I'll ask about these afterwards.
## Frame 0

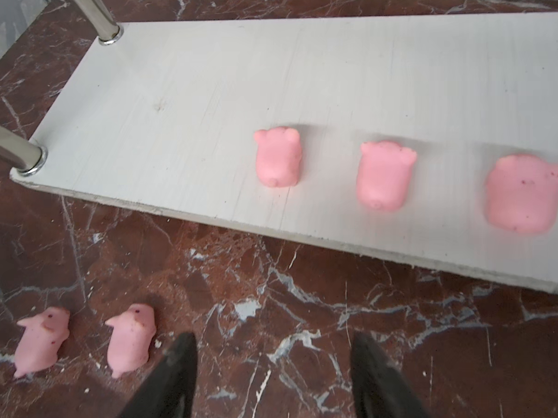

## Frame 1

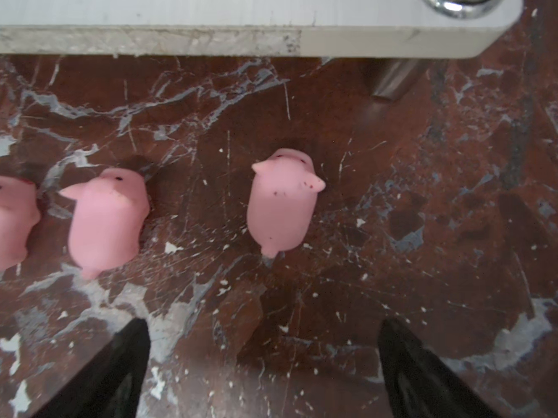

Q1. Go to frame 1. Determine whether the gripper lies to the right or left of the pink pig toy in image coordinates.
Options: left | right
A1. right

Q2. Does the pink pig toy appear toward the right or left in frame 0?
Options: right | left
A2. left

